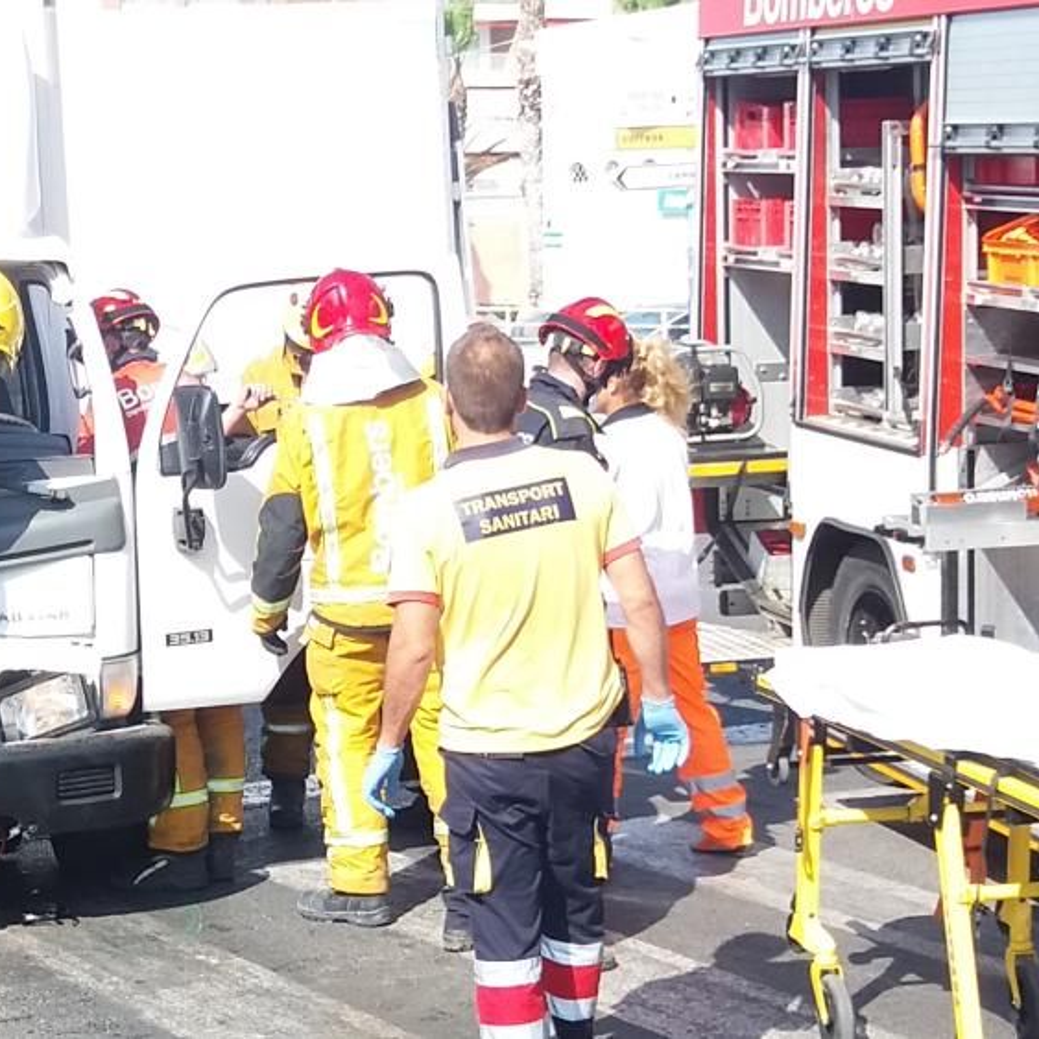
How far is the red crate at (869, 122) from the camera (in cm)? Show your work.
Endpoints: (837, 115), (910, 114)
Real size ≈ 27.3 cm
Apparent size = sqrt((910 - 837)^2 + (115 - 114)^2) = 73 px
Focal length ≈ 2370 px
Depth = focal length * real size / apparent size = 2370 * 27.3 / 73 = 886.3 cm
